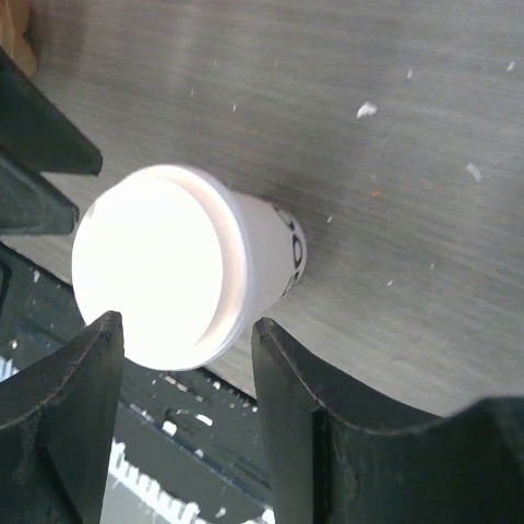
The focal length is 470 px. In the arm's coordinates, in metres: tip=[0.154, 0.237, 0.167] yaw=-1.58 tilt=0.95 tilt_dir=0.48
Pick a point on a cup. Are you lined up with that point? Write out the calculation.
Cup: at (190, 251)
Going straight down, the gripper lands at: (335, 282)
Gap right in the picture ≈ -0.023 m
Gap up in the picture ≈ 0.021 m
Picture right, in the arm's axes = (cos(yaw), sin(yaw)) = (cos(-1.58), sin(-1.58)) = (-0.009, -1.000)
Picture up, in the arm's axes = (-sin(yaw), cos(yaw)) = (1.000, -0.009)
Move = gap right · picture right + gap up · picture up = -0.023 · (-0.009, -1.000) + 0.021 · (1.000, -0.009) = (0.021, 0.023) m
Target = tip + move = (0.154, 0.237) + (0.021, 0.023) = (0.175, 0.260) m
Length of the move = √(0.021² + 0.023²) = 0.031 m
Lined up (within 0.02 m)? 0.031 ≥ 0.02, so no
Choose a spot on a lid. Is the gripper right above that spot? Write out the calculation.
Lid: at (149, 261)
Going straight down, the gripper lands at: (335, 282)
Gap right in the picture ≈ -0.044 m
Gap up in the picture ≈ 0.017 m
Picture right, in the arm's axes = (cos(yaw), sin(yaw)) = (cos(-1.58), sin(-1.58)) = (-0.009, -1.000)
Picture up, in the arm's axes = (-sin(yaw), cos(yaw)) = (1.000, -0.009)
Move = gap right · picture right + gap up · picture up = -0.044 · (-0.009, -1.000) + 0.017 · (1.000, -0.009) = (0.017, 0.044) m
Target = tip + move = (0.154, 0.237) + (0.017, 0.044) = (0.171, 0.281) m
Length of the move = √(0.017² + 0.044²) = 0.047 m
Lined up (within 0.02 m)? 0.047 ≥ 0.02, so no
